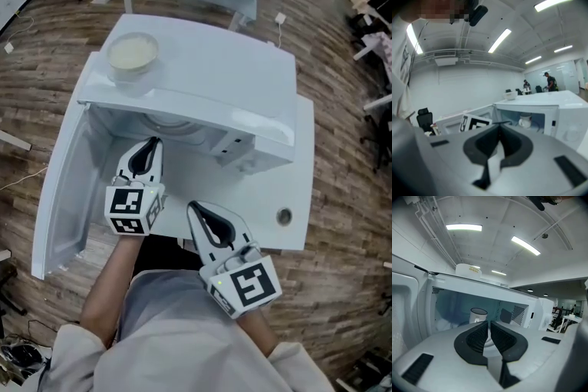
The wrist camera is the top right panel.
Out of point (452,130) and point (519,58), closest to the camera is point (452,130).
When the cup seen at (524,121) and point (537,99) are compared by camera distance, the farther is the cup seen at (524,121).
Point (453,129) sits 27.0 cm from the camera.
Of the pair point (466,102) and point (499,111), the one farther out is point (466,102).
